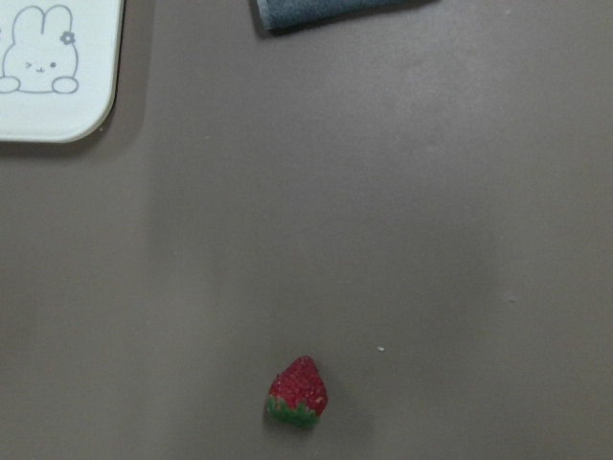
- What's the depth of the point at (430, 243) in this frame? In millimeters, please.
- 269mm
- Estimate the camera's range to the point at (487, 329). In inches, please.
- 10.3in
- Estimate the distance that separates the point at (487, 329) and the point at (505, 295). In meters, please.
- 0.023m
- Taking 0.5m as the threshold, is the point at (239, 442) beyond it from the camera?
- nope
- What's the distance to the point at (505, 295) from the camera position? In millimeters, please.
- 262mm
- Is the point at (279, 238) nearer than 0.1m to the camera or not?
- nope
